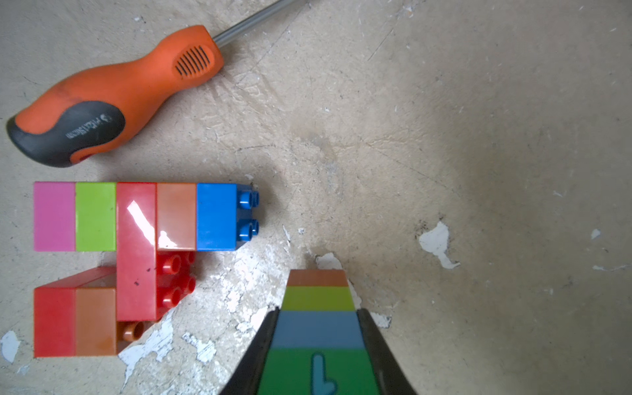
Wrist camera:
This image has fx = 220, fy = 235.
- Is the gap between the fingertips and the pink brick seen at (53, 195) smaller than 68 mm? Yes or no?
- no
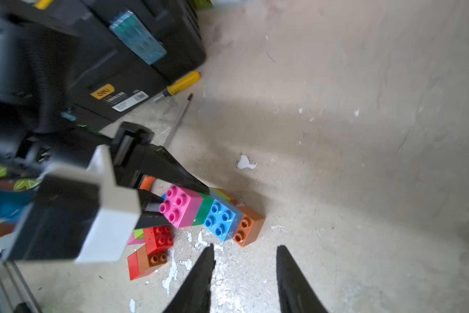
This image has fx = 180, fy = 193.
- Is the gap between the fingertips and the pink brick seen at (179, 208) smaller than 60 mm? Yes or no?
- no
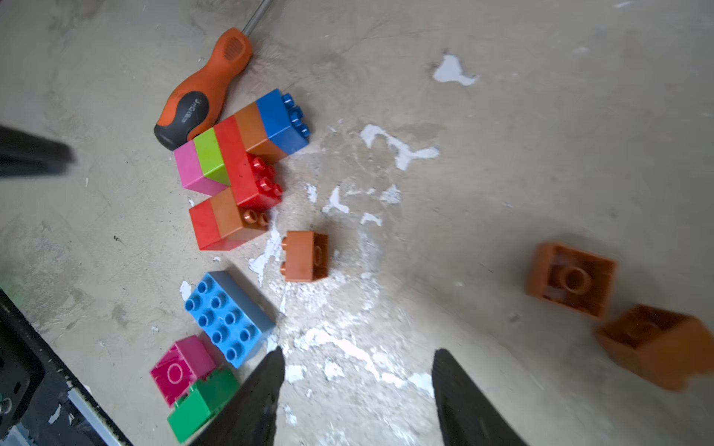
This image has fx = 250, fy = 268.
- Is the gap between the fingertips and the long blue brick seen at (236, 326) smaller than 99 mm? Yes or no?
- no
